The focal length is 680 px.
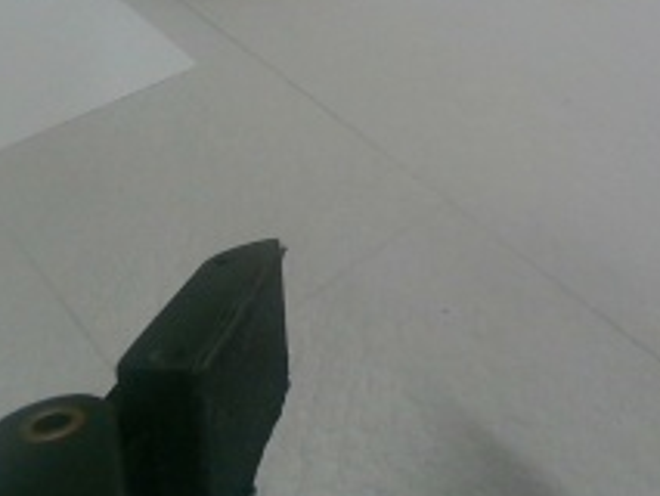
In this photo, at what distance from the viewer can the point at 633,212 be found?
0.18 m

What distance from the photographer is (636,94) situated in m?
0.21

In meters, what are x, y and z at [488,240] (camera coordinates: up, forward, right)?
(0.002, 0.173, 0.042)

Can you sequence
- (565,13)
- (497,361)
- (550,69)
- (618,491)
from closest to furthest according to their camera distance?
(618,491) < (497,361) < (550,69) < (565,13)

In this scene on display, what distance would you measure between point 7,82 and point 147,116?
0.159 ft

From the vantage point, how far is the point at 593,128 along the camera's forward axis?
199 mm

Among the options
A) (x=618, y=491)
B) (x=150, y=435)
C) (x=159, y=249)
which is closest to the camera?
(x=150, y=435)

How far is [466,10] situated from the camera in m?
0.24

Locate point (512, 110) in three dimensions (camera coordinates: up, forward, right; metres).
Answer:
(0.043, 0.207, 0.058)

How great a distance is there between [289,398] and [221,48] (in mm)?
133

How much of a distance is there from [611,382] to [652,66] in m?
0.13

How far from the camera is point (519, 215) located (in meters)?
0.18

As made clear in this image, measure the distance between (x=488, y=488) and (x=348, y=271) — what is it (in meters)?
0.06

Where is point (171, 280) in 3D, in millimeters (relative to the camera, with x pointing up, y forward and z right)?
(-8, 170, -37)

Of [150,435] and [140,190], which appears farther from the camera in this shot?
[140,190]

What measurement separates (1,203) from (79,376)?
6.2cm

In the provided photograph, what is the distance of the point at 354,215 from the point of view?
0.18m

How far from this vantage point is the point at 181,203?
0.19 meters

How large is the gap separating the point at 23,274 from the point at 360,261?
0.267 ft

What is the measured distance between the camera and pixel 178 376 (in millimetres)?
69

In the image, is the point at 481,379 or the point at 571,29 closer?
the point at 481,379

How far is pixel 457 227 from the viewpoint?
176 mm

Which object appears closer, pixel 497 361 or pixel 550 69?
pixel 497 361
